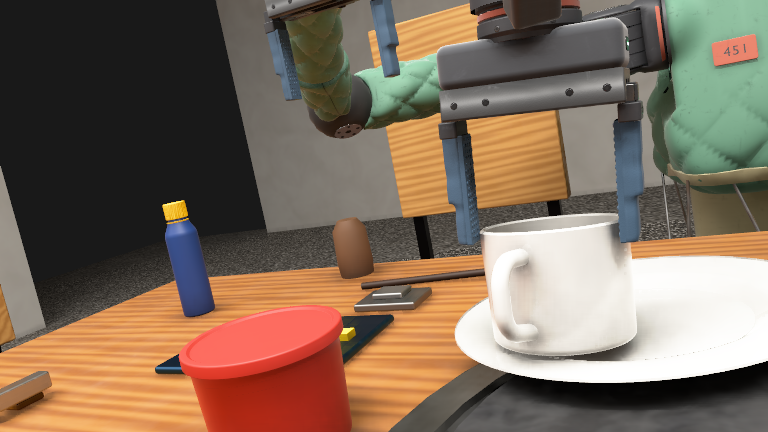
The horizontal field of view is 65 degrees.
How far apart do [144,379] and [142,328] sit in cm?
23.0

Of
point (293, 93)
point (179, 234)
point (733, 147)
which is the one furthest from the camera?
point (733, 147)

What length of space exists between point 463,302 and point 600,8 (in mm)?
5388

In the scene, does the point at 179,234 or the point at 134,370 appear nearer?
the point at 134,370

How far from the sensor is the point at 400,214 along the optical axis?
6632mm

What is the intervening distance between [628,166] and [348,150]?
644.1cm

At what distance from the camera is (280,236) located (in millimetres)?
6930

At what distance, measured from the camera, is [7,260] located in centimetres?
437.1

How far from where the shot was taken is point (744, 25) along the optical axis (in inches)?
40.04

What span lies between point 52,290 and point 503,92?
271.03 inches

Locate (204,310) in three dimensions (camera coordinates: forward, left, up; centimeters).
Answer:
(84.9, 25.1, -13.2)

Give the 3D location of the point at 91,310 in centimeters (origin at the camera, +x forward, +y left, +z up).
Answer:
(485.8, 234.0, -75.6)

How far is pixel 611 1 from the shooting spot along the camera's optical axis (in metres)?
5.319

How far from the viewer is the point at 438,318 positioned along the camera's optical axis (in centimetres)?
64.2

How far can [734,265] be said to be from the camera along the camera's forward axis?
491 mm

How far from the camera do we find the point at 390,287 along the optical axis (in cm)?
73.4

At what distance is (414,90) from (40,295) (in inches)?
244.13

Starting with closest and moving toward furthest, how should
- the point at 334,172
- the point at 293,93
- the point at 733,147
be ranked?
1. the point at 293,93
2. the point at 733,147
3. the point at 334,172

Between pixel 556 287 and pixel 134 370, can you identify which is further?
pixel 134 370

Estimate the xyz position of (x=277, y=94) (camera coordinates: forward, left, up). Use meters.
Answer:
(6.981, 1.225, 1.397)

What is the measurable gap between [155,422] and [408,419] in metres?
0.245

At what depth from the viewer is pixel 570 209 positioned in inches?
203.60
